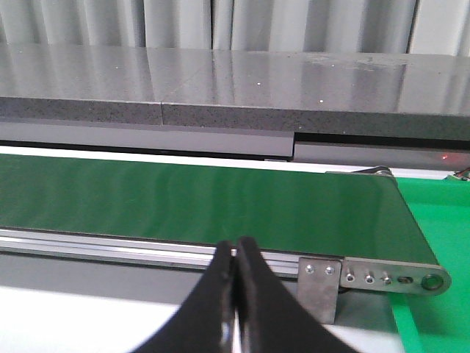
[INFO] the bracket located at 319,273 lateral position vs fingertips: right: 6.7 centimeters
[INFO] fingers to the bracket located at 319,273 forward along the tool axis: 15.2 centimeters
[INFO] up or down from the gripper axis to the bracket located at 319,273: down
